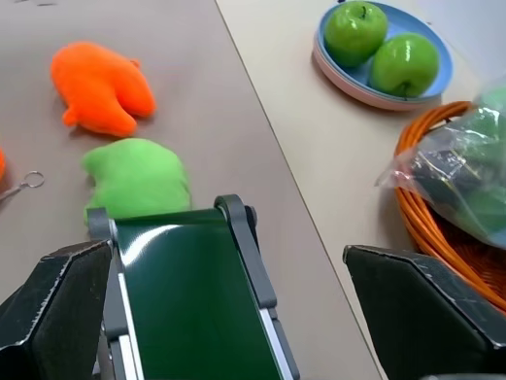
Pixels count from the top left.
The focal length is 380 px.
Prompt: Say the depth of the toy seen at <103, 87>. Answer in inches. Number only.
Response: 14.1

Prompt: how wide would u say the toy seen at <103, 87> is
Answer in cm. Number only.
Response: 9.7

